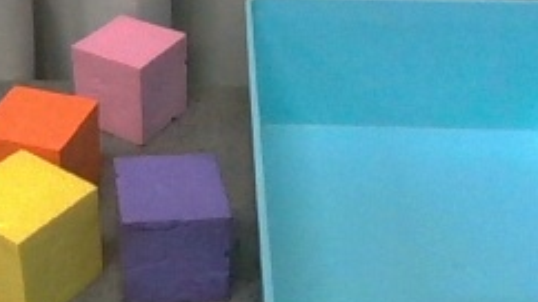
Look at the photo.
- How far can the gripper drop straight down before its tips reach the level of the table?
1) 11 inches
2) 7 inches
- 1)
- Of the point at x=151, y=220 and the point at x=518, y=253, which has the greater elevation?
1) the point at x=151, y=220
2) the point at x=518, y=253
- 1)
